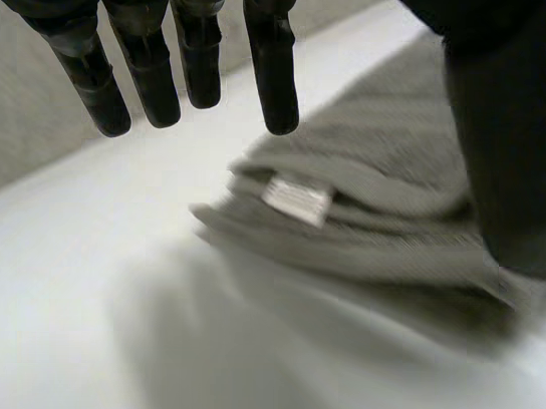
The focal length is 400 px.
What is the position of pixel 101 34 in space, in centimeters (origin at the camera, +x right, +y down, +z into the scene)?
(-26.5, -26.4, 62.0)

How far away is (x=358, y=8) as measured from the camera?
88.9cm

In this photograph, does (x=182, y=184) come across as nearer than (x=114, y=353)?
No

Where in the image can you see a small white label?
[298, 198]

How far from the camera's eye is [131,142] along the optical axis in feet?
1.969

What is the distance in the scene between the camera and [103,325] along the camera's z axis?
0.313 meters

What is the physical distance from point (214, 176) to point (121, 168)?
6.35 inches

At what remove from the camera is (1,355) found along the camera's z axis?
312 mm

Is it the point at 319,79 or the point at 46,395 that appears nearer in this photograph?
the point at 46,395

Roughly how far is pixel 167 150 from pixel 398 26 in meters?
0.481

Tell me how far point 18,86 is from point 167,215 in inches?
14.14

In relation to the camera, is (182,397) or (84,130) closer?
(182,397)

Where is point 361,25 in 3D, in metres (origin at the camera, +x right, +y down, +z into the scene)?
(0.176, -0.355, 0.792)

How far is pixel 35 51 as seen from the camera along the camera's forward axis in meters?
0.581

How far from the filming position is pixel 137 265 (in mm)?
361

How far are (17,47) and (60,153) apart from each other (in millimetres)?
158

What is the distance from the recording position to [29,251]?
1.399 ft

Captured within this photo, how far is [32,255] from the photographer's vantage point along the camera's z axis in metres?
0.419
